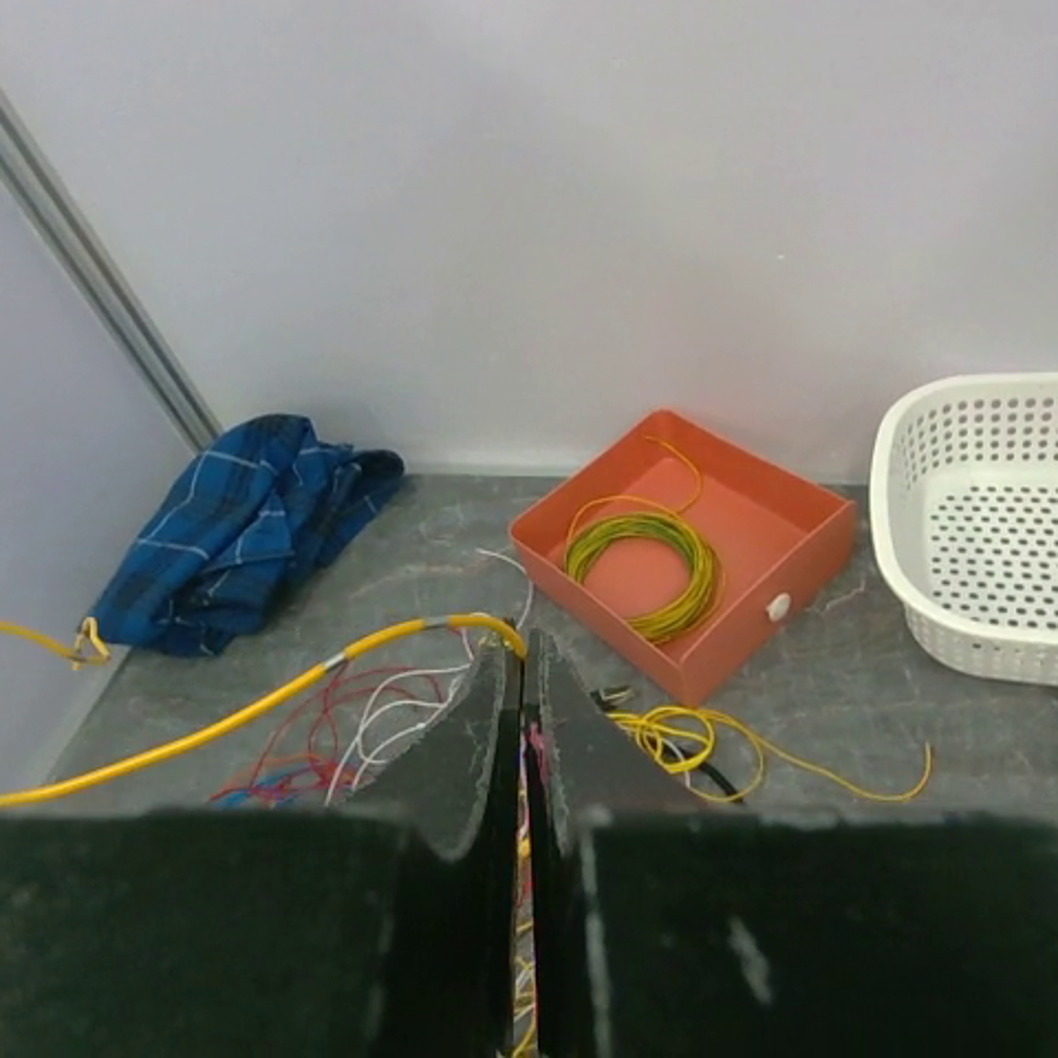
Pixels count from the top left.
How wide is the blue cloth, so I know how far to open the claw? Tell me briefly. I'd say 0.237 m.
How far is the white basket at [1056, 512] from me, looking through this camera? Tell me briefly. Close to 0.644 m.
